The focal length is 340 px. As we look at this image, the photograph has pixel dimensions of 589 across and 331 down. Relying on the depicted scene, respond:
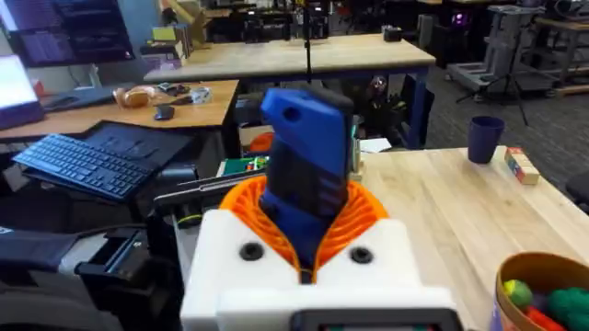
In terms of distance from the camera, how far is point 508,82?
355.7 cm

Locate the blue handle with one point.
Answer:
(307, 170)

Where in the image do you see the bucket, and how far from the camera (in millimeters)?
(543, 294), 475 millimeters

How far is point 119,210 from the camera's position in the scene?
221.8 cm

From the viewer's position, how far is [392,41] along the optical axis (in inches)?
110.29

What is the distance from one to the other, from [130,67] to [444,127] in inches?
101.24

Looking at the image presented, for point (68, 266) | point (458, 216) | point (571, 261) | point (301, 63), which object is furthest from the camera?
point (301, 63)

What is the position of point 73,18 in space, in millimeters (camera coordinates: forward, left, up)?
(1654, 1109, 701)

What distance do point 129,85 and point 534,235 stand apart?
6.572 feet

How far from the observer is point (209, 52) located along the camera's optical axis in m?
2.713

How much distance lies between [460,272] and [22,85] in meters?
1.934

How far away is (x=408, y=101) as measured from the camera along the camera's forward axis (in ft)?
8.925

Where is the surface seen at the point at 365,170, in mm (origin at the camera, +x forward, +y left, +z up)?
(825, -165, -24)

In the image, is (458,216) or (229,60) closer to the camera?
(458,216)

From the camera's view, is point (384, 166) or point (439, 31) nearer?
point (384, 166)

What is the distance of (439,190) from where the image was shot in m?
0.745

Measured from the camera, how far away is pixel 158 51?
224.7 centimetres

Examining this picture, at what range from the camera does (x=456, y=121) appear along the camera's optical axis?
10.264 feet

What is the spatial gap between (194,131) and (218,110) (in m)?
0.174
